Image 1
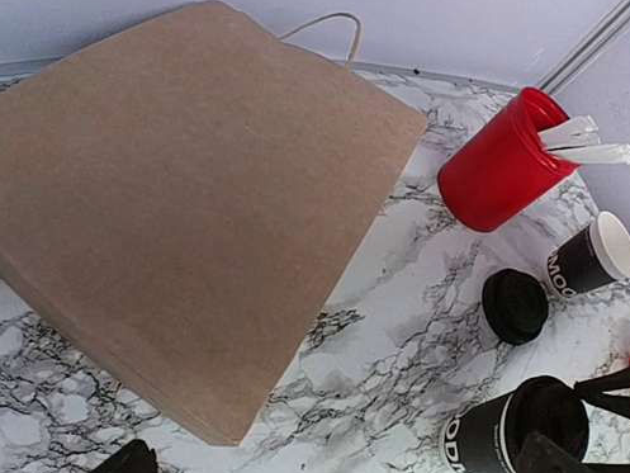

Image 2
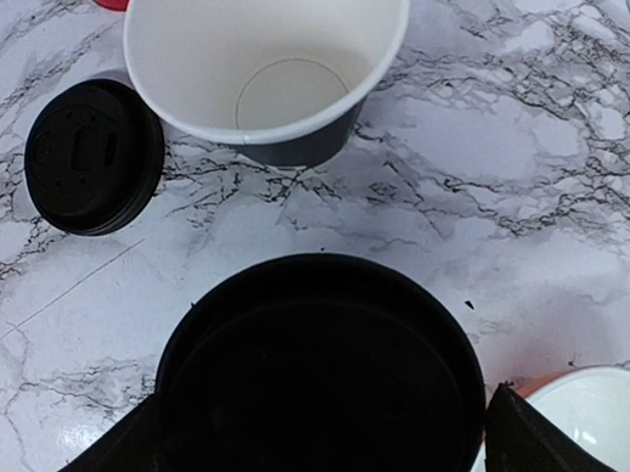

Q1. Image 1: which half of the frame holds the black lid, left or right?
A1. Right.

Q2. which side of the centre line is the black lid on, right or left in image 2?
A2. Left.

